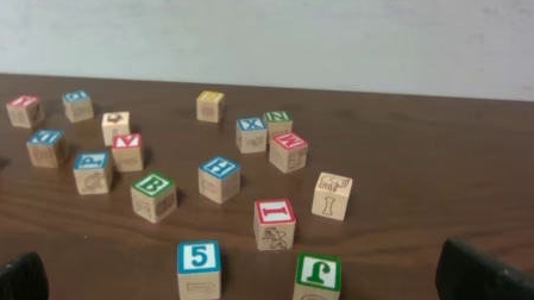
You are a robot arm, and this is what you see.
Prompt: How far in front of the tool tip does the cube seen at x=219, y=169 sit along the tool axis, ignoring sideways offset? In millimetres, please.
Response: Measured along the approach axis, the fingertips are short of the cube seen at x=219, y=169 by 254 millimetres.

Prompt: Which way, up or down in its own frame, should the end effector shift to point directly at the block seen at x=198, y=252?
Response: In the gripper's own frame, pointing straight at the block seen at x=198, y=252 requires the gripper to move down.

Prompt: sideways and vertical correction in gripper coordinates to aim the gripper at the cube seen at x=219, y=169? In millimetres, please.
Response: In the gripper frame, pointing the fingers straight at the cube seen at x=219, y=169 calls for a shift of 14 millimetres to the left and 106 millimetres down.

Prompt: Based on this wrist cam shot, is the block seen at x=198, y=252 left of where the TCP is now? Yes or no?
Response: yes

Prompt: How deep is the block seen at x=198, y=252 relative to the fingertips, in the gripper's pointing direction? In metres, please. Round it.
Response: Along the gripper's pointing direction, the block seen at x=198, y=252 lies ahead of the fingertips by 0.15 metres.

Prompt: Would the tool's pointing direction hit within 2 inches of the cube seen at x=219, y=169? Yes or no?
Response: no

